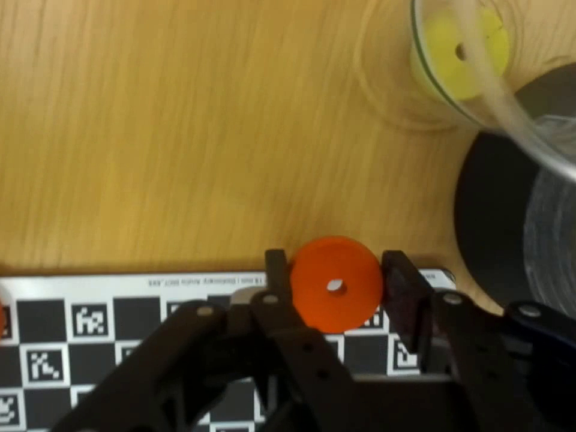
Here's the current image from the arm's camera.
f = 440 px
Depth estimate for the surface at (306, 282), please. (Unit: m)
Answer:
Approx. 0.164 m
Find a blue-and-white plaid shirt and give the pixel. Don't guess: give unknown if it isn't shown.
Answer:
unknown
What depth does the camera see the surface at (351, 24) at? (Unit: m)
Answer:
Approx. 0.179 m
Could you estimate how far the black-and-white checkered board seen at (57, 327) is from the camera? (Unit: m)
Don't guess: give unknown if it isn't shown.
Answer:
Approx. 0.179 m
